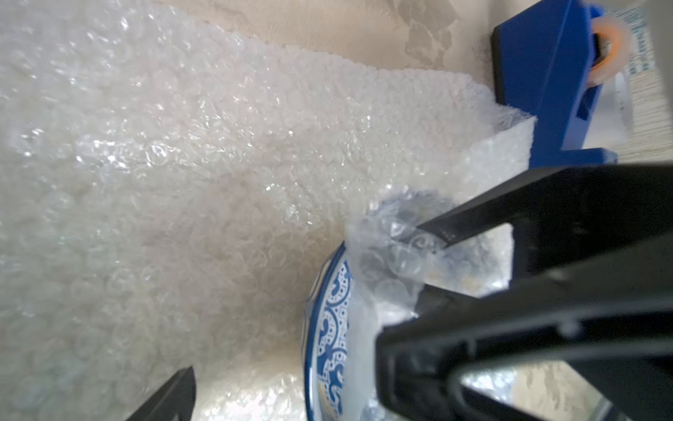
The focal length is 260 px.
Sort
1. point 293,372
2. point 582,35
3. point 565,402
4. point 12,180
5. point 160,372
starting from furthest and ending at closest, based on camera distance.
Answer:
point 565,402, point 582,35, point 293,372, point 160,372, point 12,180

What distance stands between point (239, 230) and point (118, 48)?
0.082 meters

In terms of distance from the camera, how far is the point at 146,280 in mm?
98

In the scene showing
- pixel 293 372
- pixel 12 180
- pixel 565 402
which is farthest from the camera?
pixel 565 402

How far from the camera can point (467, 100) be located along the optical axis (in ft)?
0.760

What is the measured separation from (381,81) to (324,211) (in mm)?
93

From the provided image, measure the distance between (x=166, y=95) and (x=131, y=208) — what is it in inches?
1.83

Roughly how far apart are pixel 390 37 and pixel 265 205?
141 mm

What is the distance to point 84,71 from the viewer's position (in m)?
0.091

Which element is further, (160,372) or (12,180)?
(160,372)

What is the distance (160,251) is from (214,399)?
2.53 inches

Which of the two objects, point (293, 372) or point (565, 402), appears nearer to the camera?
point (293, 372)

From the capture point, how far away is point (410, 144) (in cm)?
18.7

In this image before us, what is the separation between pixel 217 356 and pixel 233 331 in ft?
0.037

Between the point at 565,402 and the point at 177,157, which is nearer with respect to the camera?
the point at 177,157

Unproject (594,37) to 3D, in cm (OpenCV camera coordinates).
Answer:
(21.6, -13.6, 24.3)

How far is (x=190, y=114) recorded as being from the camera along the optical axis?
0.110 metres

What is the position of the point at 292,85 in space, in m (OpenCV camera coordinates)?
(-0.024, -0.061, 0.138)

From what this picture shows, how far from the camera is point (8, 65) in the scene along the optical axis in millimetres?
80

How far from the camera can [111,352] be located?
0.298 feet

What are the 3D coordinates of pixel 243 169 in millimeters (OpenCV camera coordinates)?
(-44, -18, 121)

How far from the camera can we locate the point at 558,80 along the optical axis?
0.237 m

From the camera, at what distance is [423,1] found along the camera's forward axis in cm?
20.7
